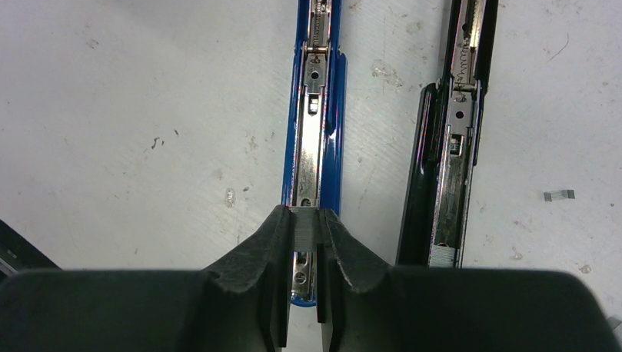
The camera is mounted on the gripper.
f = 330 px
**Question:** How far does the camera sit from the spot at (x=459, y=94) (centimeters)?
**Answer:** 17.1 centimeters

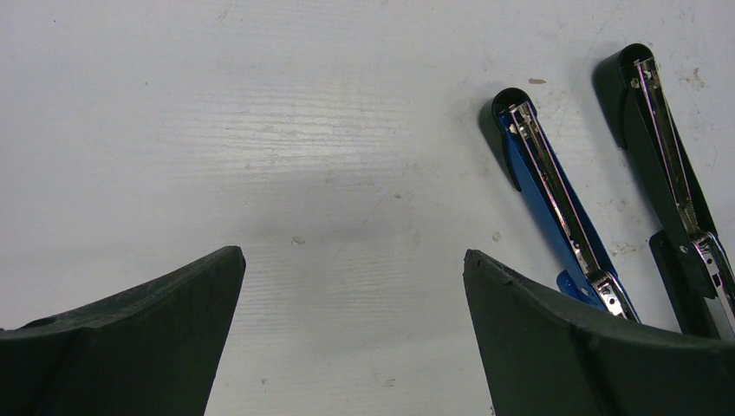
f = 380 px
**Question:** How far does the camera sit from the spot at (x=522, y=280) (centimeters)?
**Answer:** 10.7 centimeters

